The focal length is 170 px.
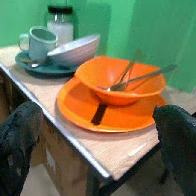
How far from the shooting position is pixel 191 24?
0.394 metres

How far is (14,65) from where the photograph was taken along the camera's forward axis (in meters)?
0.494

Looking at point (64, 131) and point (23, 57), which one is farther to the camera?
point (23, 57)

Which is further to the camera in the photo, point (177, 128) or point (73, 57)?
point (73, 57)

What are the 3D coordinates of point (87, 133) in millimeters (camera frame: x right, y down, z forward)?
(-17, 56, 278)

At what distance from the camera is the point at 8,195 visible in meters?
0.062

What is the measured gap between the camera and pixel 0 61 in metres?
0.515

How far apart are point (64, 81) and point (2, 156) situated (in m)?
0.380

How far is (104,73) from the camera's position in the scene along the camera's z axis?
42.2 cm

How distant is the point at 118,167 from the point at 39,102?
0.662ft

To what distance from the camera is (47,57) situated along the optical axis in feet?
1.610

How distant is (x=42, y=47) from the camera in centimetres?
47.1

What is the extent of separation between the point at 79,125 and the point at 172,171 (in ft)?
0.663

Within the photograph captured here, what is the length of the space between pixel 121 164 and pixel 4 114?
0.734 metres

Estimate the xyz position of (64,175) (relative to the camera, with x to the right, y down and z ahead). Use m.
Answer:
(-0.136, 0.315, 0.698)

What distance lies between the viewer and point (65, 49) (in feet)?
1.666

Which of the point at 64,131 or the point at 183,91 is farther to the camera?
the point at 183,91
